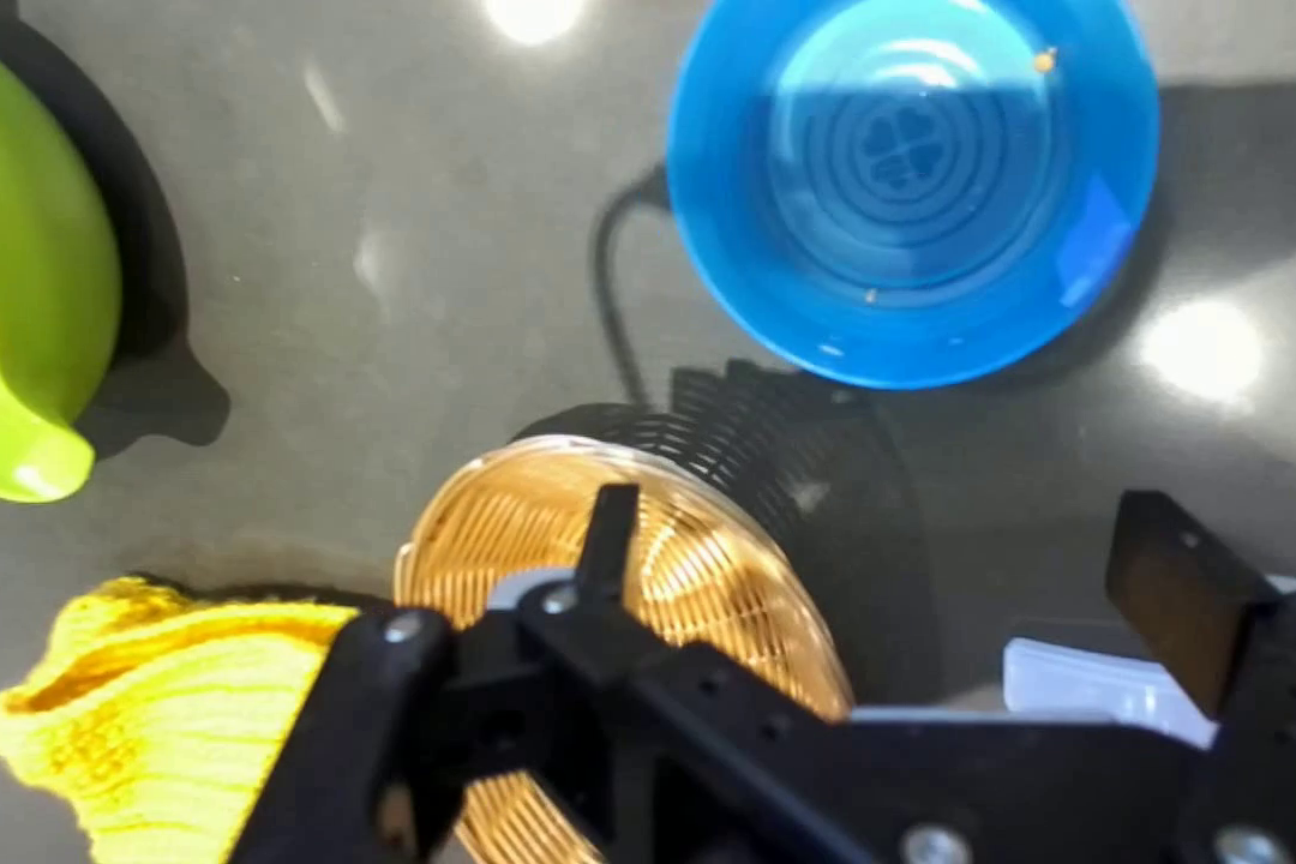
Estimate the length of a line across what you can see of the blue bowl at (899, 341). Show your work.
Actual span ≈ 12.3 cm
Edge pixels: (670, 195), (1151, 195)
Apparent span = 1151 - 670 = 481 px
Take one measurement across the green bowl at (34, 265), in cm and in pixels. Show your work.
Actual span ≈ 14.7 cm
Edge pixels: (35, 98), (35, 502)
Apparent span = 502 - 98 = 404 px
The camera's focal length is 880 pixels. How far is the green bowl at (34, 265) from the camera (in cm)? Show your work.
Depth = focal length · actual span / apparent span = 880 · 14.7 / 404 = 32.0 cm
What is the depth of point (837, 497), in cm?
31.1
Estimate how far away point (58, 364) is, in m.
0.32
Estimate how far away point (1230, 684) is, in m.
0.13
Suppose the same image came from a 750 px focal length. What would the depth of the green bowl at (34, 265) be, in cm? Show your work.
Depth = focal length · actual span / apparent span = 750 · 14.7 / 404 = 27.3 cm
